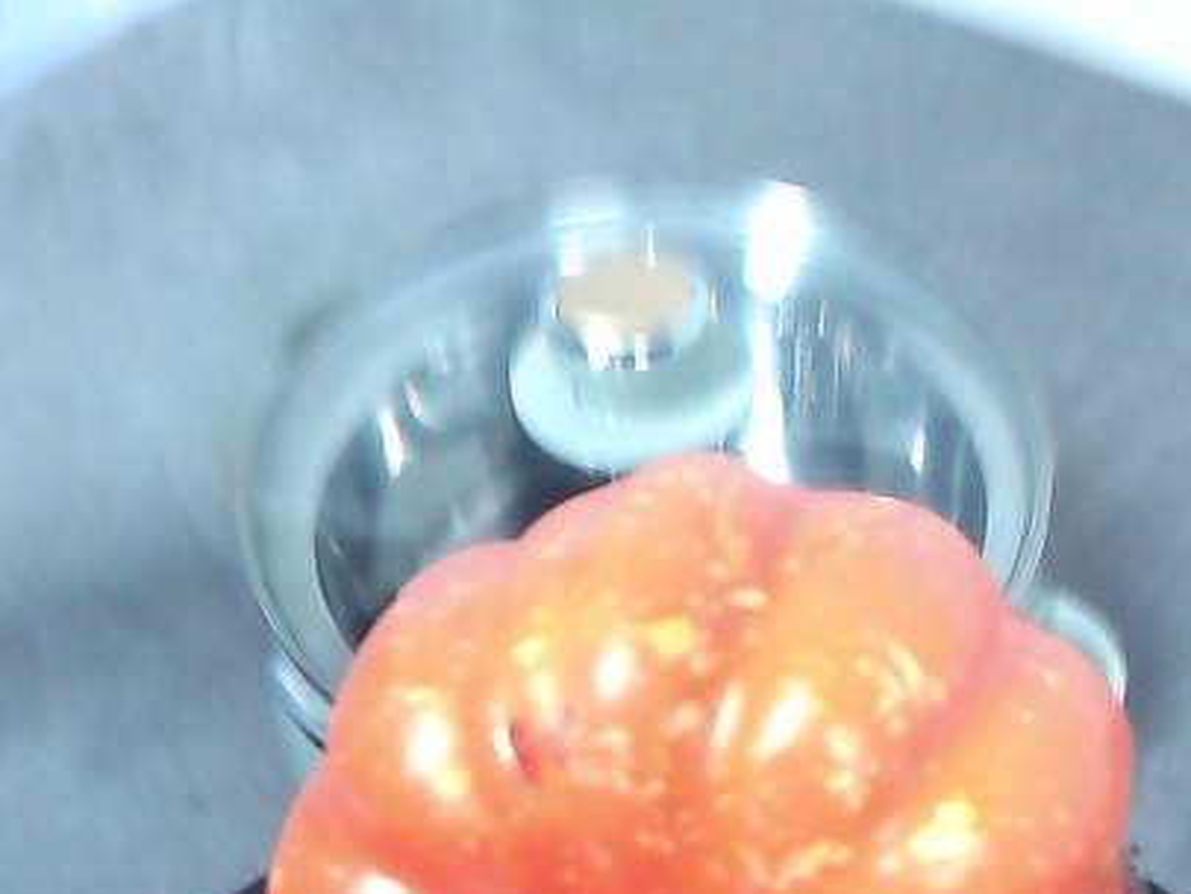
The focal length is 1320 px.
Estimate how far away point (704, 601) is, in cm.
10.6
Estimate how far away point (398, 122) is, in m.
0.766
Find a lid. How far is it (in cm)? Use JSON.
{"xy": [595, 336], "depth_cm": 35.3}
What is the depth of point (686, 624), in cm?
10.4
